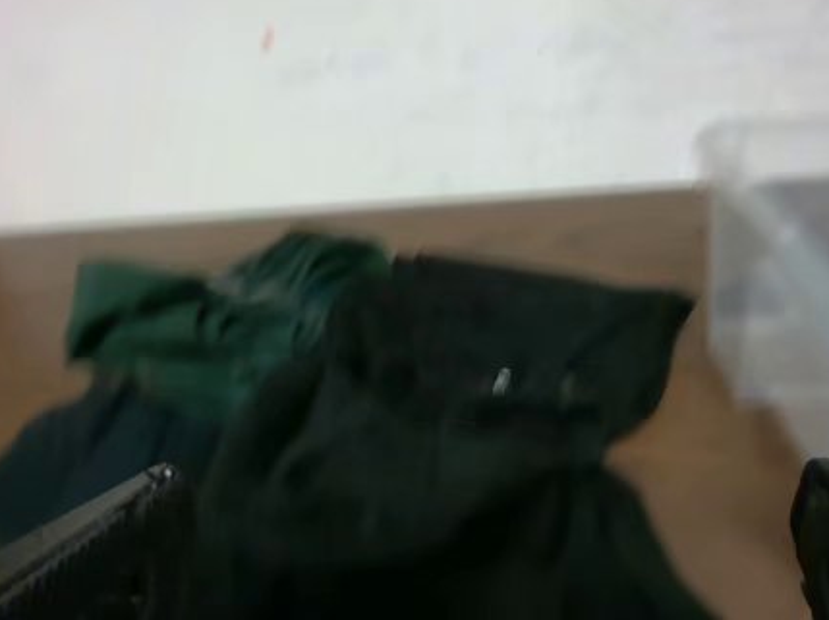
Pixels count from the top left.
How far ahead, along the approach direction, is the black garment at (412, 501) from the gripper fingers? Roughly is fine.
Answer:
10 cm
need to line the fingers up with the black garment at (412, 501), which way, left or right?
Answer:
left
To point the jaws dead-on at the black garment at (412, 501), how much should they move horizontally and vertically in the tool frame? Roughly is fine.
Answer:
left 2 cm; down 10 cm
